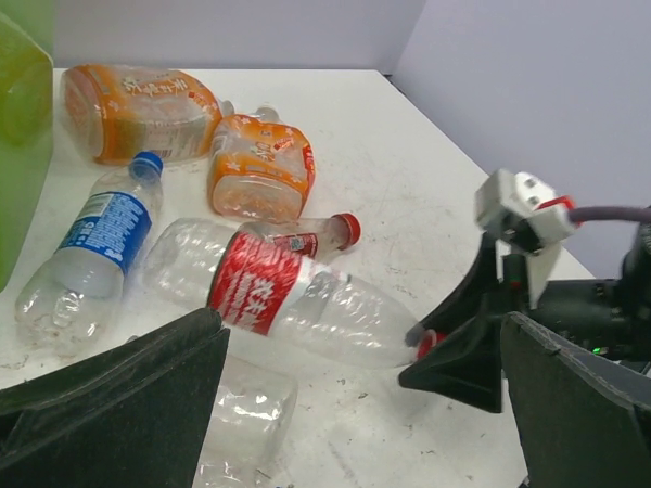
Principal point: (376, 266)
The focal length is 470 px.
Input: Estimate the position of the bottle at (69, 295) with respect to the gripper's fingertips: three numbers x, y, z in inches, camera axes x right, y down, z forward.
Output: (-9.1, 0.2, 8.2)
